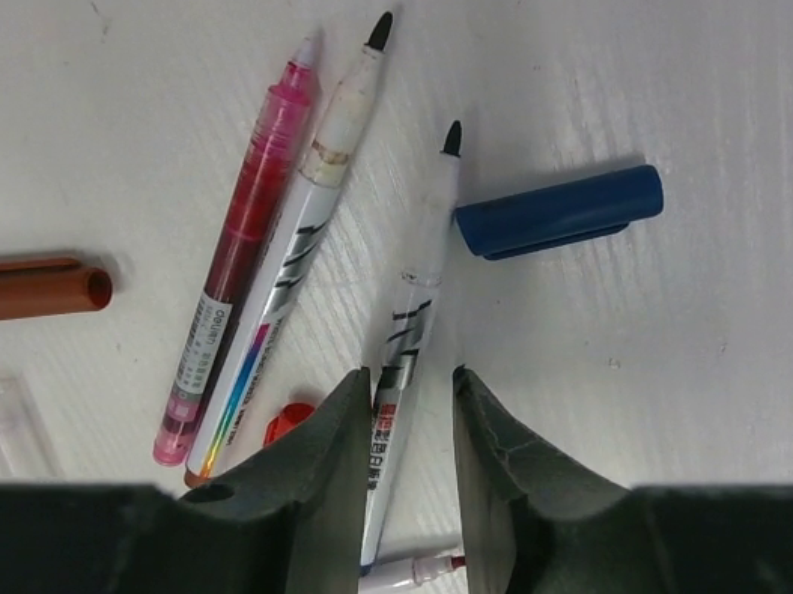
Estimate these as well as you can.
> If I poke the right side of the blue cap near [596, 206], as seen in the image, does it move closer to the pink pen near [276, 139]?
yes
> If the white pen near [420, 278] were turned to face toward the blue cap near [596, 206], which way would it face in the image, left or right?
right
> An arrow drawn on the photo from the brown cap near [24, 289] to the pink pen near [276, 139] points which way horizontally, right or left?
right
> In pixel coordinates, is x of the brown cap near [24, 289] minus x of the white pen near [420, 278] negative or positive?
negative
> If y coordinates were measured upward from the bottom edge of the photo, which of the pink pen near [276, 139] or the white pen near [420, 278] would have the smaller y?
the white pen
